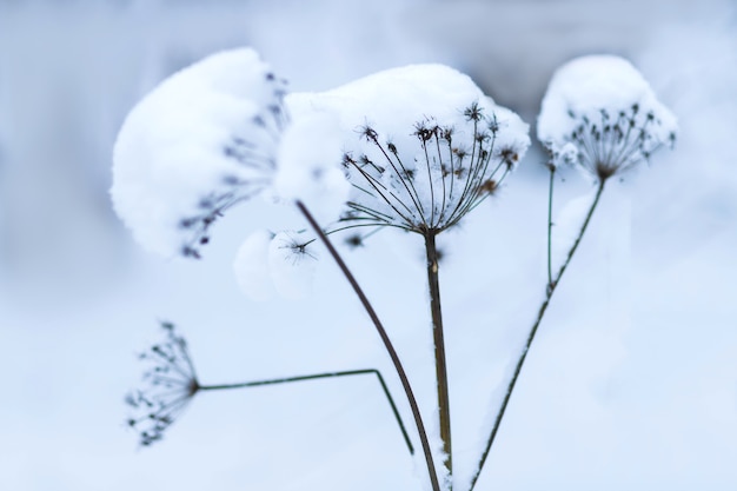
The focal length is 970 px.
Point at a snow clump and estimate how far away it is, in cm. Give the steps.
Pixel: (418, 145)
Endpoints: (291, 112), (519, 159)
Size in the image = sqrt((519 - 291)^2 + (159 - 112)^2) = 233 px
True size: about 7.7 cm
Distance from the camera = focal length * true size / size in the image = 970 * 7.7 / 233 = 32.1 cm
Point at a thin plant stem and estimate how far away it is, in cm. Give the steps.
Pixel: (439, 347)
Endpoints: (430, 230), (451, 489)
Size in the image = sqrt((451 - 430)^2 + (489 - 230)^2) = 260 px
True size: about 8.3 cm
Distance from the camera = focal length * true size / size in the image = 970 * 8.3 / 260 = 31.0 cm
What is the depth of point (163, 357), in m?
0.348
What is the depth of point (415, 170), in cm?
31.9
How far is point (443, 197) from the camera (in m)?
0.313
